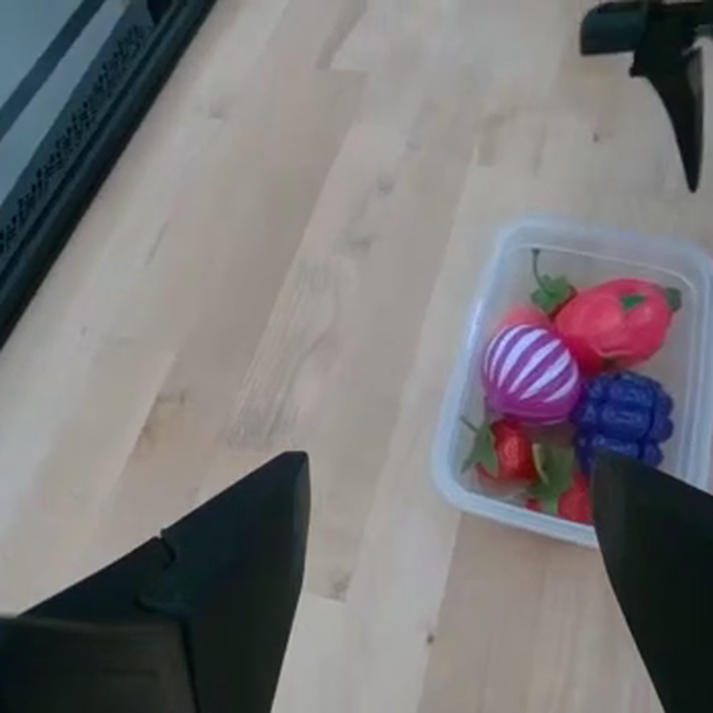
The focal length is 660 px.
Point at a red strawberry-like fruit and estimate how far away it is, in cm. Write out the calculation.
Position in the image: (618, 321)
Edge pixels: (607, 281), (633, 365)
Span in pixels = √((633 - 607)² + (365 - 281)²) = 88 px
True span ≈ 4.7 cm
Distance from the camera = focal length × true span / span in pixels = 660 × 4.7 / 88 = 35.2 cm
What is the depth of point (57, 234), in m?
0.442
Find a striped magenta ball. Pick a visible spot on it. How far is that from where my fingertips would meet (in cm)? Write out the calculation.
Where the fingertips would meet: at (456, 488), depth ≈ 11.0 cm
Striped magenta ball: at (531, 372), depth ≈ 32.4 cm
Forward = object depth - fingertip depth = 32.4 - 11.0 = 21.4 cm
Right of the fingertips ≈ 5.7 cm
Down from the fingertips ≈ -1.9 cm
Straight-line distance = √(forward² + right² + down²) = √(21.4² + 5.7² + (-1.9)²) = 22.2 cm
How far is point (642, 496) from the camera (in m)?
0.088
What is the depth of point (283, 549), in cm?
8.8
